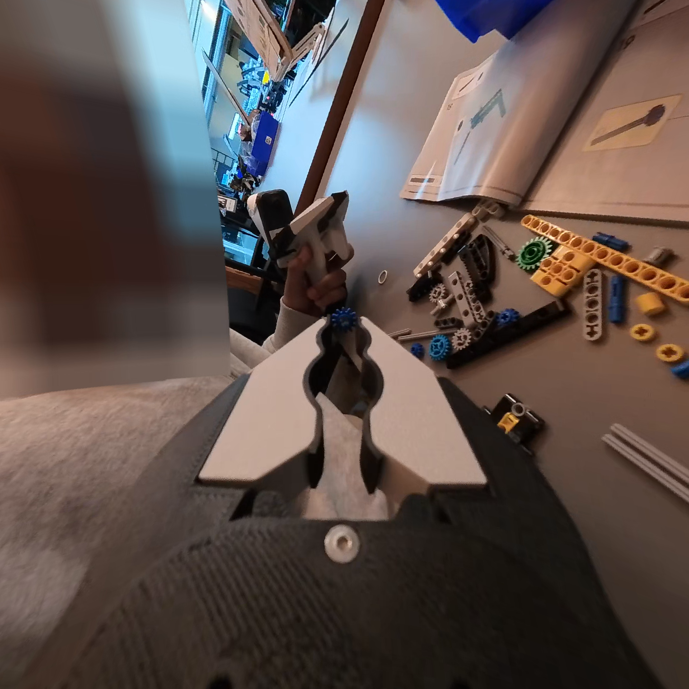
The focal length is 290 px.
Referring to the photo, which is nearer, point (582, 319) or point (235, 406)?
point (235, 406)

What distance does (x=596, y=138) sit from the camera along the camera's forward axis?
16.9cm

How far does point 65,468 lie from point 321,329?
0.679 feet

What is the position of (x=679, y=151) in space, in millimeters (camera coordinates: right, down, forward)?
(157, -90, 136)

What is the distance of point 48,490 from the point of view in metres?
0.179

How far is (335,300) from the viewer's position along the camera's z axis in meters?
0.383

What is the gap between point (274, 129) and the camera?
1717 millimetres

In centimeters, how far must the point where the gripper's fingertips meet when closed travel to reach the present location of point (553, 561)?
12.0

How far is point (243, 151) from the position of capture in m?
1.810

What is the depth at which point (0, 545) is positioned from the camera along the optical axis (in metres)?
0.157

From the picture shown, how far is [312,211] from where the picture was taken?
28.9cm

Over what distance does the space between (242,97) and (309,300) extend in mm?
6421

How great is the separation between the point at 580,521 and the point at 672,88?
0.218 metres

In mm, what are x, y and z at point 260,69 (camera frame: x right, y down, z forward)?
(-1373, -4488, 4717)

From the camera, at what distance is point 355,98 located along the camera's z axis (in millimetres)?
612

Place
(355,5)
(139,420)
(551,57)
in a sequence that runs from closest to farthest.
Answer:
(551,57)
(139,420)
(355,5)

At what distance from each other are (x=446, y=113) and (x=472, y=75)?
3.4cm

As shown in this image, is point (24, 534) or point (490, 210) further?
point (490, 210)

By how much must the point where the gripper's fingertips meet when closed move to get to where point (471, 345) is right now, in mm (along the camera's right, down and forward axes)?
(91, 15, 54)

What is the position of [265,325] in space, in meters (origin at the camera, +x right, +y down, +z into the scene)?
(-0.335, -0.079, 1.220)

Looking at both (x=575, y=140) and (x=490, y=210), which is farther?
(x=490, y=210)

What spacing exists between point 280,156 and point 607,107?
1.339 m

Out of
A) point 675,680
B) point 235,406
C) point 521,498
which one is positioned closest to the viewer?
point 521,498

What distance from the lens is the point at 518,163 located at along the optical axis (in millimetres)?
194

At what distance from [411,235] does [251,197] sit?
0.268 m

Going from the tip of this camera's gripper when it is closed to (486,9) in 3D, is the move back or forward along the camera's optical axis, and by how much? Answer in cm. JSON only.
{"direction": "forward", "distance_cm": 6.7}

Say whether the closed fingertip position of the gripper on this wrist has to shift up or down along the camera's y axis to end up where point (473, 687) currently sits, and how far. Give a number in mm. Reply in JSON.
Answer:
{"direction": "down", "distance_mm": 58}
